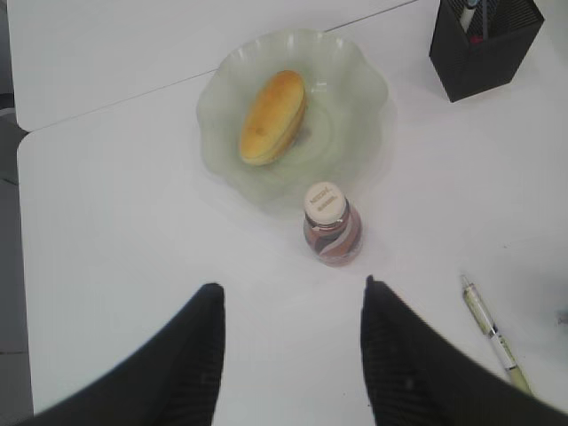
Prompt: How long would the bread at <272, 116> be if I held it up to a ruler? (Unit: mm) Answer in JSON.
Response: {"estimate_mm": 118}

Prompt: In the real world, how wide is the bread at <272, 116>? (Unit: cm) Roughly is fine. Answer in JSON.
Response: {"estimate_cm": 6}

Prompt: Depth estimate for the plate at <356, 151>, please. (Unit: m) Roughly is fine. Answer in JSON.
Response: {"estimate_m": 0.49}

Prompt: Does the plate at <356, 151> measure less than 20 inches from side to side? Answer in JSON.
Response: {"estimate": true}

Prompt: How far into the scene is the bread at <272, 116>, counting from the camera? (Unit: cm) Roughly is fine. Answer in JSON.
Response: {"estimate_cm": 48}

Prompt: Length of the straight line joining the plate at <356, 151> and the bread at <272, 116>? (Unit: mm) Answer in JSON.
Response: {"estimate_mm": 102}

